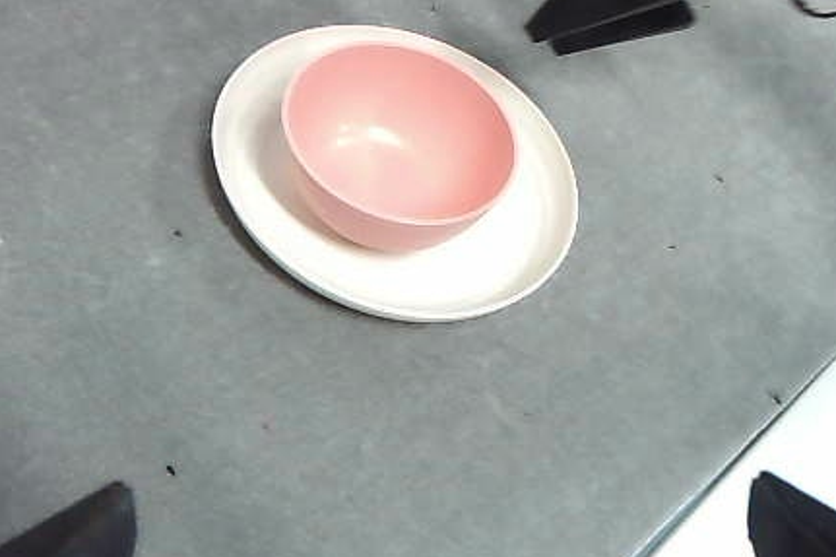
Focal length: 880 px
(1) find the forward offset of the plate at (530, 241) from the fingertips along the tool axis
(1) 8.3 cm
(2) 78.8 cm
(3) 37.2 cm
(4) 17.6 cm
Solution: 3
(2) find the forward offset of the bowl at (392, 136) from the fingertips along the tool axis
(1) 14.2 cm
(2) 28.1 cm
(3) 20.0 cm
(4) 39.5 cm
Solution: 4
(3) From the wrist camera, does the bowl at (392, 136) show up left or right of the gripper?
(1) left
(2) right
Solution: 1
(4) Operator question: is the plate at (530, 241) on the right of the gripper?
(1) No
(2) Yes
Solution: 2
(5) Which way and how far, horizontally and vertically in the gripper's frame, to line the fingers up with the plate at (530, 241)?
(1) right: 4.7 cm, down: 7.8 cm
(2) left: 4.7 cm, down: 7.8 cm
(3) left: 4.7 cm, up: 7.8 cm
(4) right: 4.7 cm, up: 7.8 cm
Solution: 1
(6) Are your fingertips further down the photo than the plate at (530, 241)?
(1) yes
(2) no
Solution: 1
